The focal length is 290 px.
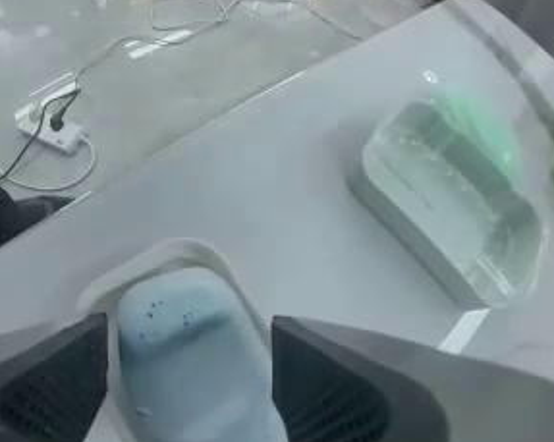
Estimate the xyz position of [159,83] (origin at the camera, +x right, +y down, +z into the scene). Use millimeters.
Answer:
(-327, -399, 733)

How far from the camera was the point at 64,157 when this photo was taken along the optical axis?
1.957ft

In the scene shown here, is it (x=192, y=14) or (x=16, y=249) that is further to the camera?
(x=192, y=14)

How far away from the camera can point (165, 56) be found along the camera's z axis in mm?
775

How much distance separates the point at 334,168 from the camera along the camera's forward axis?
0.599 feet

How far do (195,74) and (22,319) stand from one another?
83.0cm

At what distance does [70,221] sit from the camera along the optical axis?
0.440 ft

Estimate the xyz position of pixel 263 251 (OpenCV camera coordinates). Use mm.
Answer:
(-7, 16, 155)

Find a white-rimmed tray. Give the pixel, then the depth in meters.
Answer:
(143, 267), 0.124 meters

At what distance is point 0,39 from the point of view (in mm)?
680

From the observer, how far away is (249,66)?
0.823 metres

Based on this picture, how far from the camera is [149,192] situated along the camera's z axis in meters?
0.151

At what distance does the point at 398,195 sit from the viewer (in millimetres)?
182

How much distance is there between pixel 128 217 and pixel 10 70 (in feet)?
3.584

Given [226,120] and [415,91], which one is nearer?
[226,120]

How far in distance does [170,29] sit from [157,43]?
0.089m

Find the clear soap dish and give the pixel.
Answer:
(448, 197)

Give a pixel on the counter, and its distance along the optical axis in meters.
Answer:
[280, 180], 0.172 meters

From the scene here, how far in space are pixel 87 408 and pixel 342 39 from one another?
118.8cm

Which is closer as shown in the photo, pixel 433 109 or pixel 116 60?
pixel 433 109
